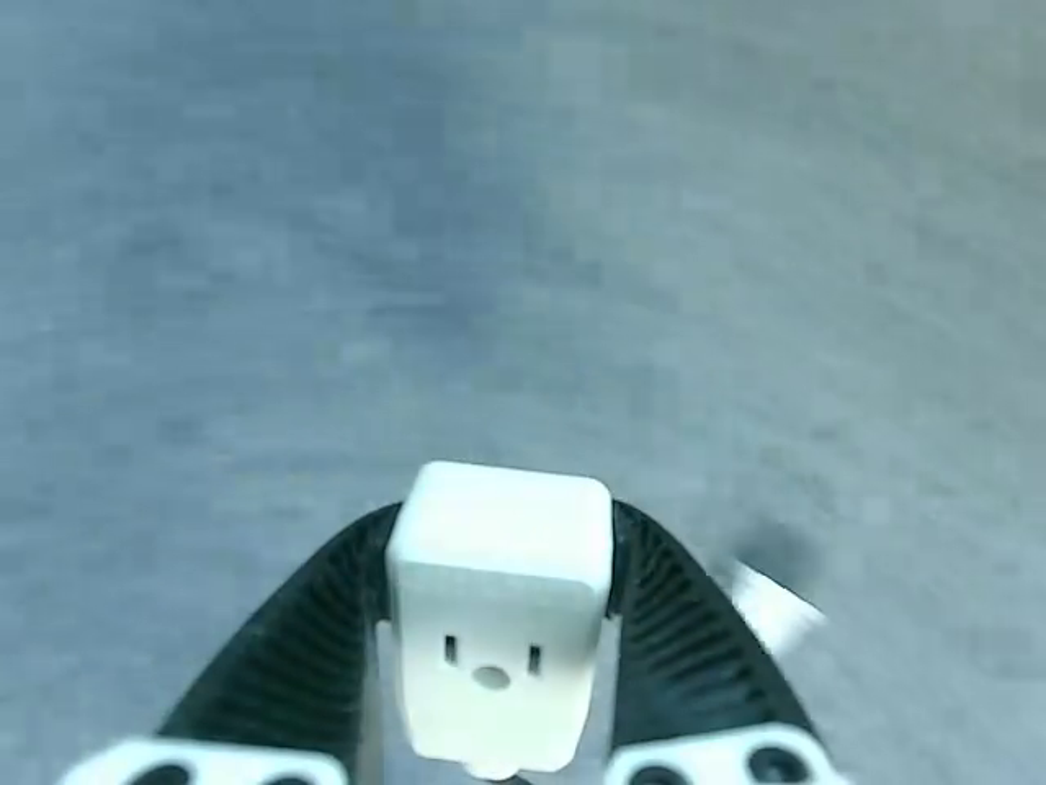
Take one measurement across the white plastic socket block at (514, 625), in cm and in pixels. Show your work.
Actual span ≈ 3.2 cm
Opposite edges: (391, 611), (599, 635)
Apparent span = sqrt((599 - 391)^2 + (635 - 611)^2) = 209 px
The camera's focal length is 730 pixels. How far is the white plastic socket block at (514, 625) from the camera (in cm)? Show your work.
Depth = focal length * actual span / apparent span = 730 * 3.2 / 209 = 11.2 cm
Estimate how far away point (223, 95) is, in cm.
20.0
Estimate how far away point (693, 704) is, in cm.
8.5
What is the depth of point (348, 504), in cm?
21.0
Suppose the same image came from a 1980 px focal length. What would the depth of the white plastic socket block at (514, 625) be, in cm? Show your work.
Depth = focal length * actual span / apparent span = 1980 * 3.2 / 209 = 30.3 cm
